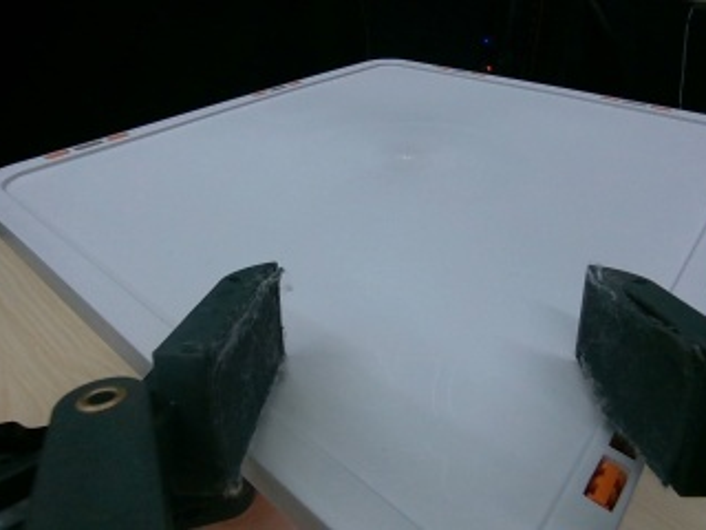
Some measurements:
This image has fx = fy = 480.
Q: Length of the straight line joining the spot at (396, 118) and the spot at (561, 153)? I need it in m.
A: 0.085 meters
Q: Could you work out the distance between the spot at (190, 374) and the spot at (349, 98)? I need it in m.
A: 0.236 meters
Q: Compute the depth of the spot at (190, 374) in camera coordinates. I need it in m.
A: 0.066 meters
Q: What's the camera's distance to the spot at (508, 389)? I need it in m.
A: 0.090 meters
Q: Guess how far the spot at (356, 467) is from the lens. I need it in m.
A: 0.078 meters
Q: Estimate the distance between the camera and the spot at (142, 347). I need it in m.
A: 0.102 meters
Q: Length of the straight line joining the spot at (508, 389) and the spot at (142, 347)? I need it in m.
A: 0.074 meters
Q: how far away is the spot at (349, 98) from the camera in this shot
I need it in m.
A: 0.274 meters
